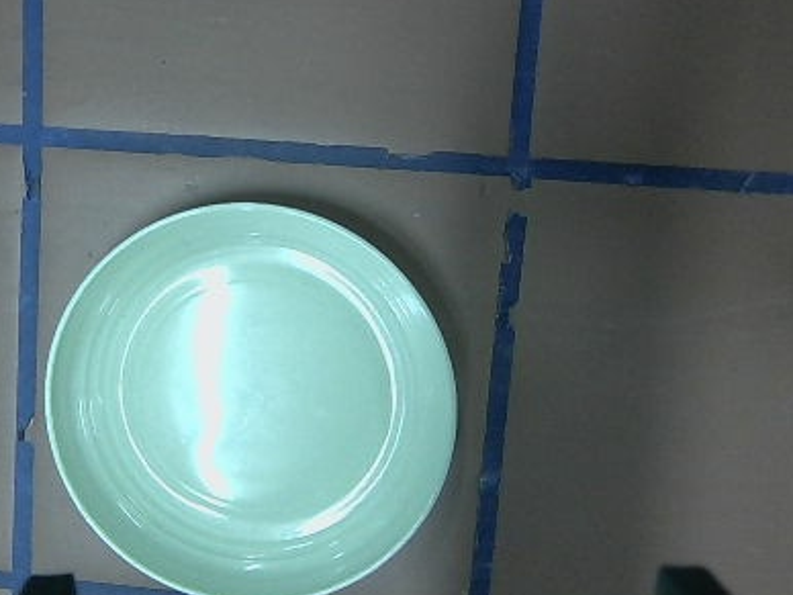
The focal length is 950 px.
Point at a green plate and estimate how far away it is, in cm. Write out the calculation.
Location: (250, 401)
Edges: (45, 404), (456, 404)
Apparent span = 456 - 45 = 411 px
Actual span: about 20.5 cm
Distance from the camera = focal length * actual span / apparent span = 950 * 20.5 / 411 = 47.4 cm
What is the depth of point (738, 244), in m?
0.453
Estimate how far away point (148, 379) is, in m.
0.485
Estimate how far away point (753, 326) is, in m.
0.458
